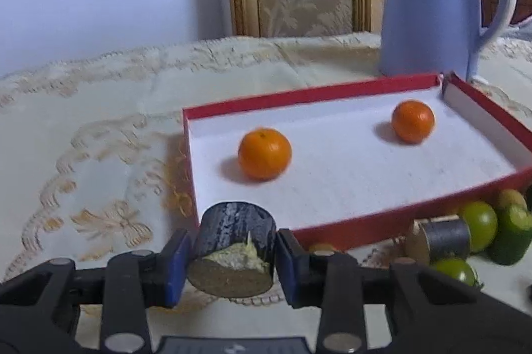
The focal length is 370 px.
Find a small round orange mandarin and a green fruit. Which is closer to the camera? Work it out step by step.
Small round orange mandarin: pixel (265, 151), depth: about 29.4 cm
Green fruit: pixel (479, 214), depth: about 20.5 cm
Depths: 20.5 < 29.4
Closer to the camera: green fruit
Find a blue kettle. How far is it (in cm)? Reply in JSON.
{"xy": [432, 30], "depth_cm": 41.6}
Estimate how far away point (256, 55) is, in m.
0.609
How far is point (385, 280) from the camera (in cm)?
9.1
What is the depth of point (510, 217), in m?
0.198
